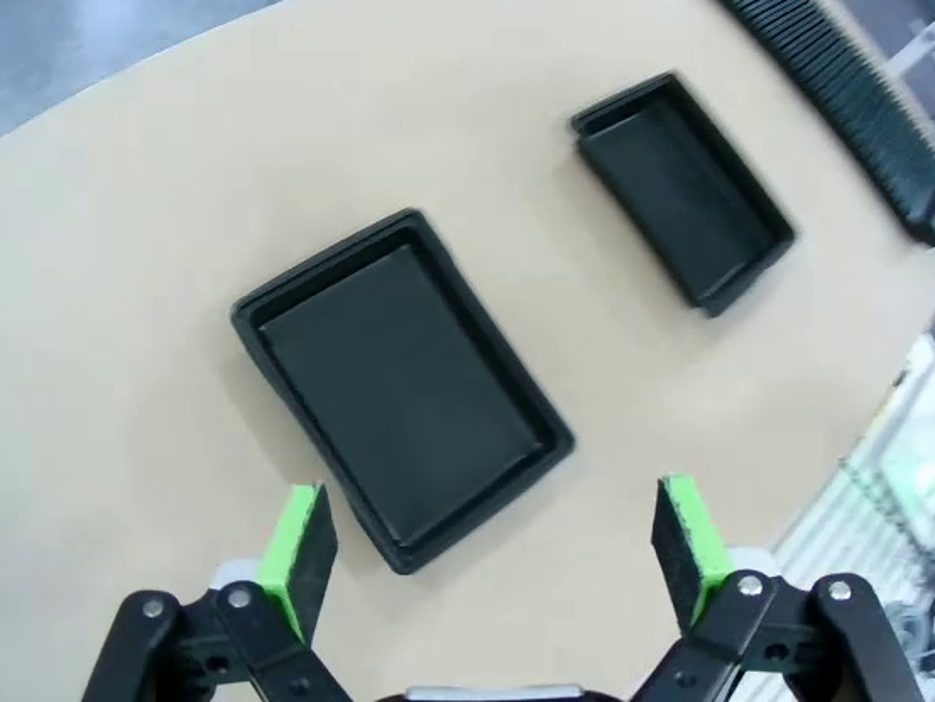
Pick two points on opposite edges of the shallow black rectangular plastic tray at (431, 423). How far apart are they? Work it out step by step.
Physical size ≈ 18.9 cm
Opposite edges: (315, 256), (490, 514)
Apparent size = √((490 − 315)² + (514 − 256)²) = 312 px
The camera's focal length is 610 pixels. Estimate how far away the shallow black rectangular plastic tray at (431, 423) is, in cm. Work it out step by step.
Depth = focal length × physical size / apparent size = 610 × 18.9 / 312 = 37.0 cm
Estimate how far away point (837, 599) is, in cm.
8.6
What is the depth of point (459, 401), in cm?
39.1
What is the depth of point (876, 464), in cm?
64.7
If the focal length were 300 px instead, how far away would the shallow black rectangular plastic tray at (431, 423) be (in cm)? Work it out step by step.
Depth = focal length × physical size / apparent size = 300 × 18.9 / 312 = 18.2 cm
